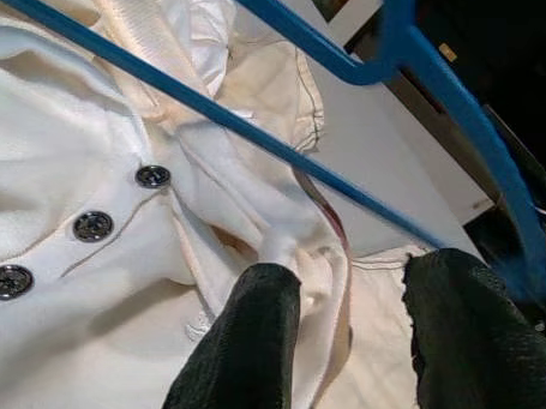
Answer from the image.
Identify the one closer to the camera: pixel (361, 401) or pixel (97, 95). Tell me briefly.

Closer: pixel (97, 95)

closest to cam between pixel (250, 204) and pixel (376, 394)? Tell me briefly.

Pixel (250, 204), by the look of it.

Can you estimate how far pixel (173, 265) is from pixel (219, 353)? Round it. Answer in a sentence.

It's about 10 centimetres.

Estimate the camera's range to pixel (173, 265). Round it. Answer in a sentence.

That's 17 centimetres.

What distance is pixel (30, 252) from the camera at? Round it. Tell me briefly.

Roughly 15 centimetres.

